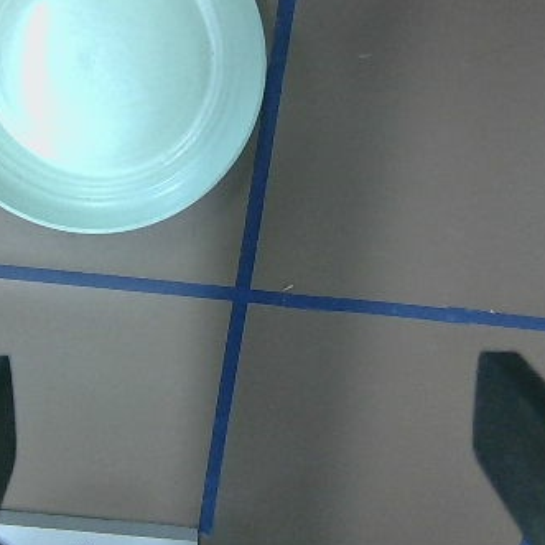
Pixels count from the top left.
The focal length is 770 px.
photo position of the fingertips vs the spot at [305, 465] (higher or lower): higher
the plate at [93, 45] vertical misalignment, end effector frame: 57 millimetres up
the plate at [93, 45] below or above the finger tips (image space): above
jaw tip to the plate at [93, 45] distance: 316 millimetres
